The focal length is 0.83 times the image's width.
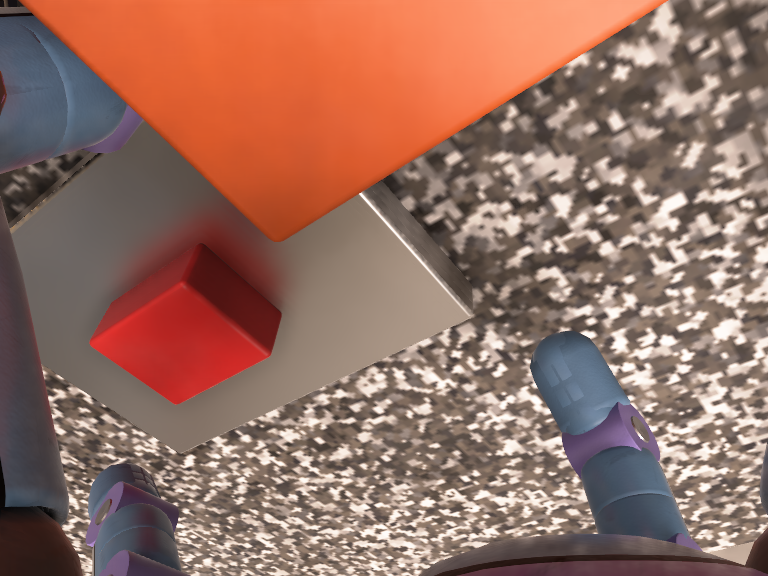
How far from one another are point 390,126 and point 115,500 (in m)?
0.157

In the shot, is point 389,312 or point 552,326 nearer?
point 389,312

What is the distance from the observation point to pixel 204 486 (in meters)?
0.347

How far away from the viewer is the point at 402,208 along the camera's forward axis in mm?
214

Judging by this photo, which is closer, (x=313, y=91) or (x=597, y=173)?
(x=313, y=91)

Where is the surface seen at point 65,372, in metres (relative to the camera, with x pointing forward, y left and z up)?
(0.262, 0.130, -0.034)

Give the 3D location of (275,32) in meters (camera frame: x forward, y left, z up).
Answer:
(0.082, 0.014, 0.033)

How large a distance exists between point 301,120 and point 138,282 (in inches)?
6.15

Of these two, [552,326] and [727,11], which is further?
[552,326]

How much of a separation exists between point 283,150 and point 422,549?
0.334 meters

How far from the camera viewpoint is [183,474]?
34.0 centimetres

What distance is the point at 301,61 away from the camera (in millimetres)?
85

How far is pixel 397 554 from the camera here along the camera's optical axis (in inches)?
15.06

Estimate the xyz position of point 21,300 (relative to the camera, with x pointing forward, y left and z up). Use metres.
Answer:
(0.069, 0.039, -0.001)

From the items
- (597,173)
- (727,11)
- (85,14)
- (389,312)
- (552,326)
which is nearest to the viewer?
(85,14)

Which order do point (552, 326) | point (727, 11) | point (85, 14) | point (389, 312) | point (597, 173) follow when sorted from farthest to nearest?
point (552, 326)
point (389, 312)
point (597, 173)
point (727, 11)
point (85, 14)

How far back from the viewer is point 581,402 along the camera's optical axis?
7.26 inches

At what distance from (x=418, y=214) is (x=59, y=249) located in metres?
0.123

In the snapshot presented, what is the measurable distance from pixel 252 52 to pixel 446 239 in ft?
0.486

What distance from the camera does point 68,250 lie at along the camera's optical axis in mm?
218

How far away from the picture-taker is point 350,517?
0.358 m

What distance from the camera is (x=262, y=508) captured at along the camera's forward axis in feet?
1.175

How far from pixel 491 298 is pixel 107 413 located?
194 mm
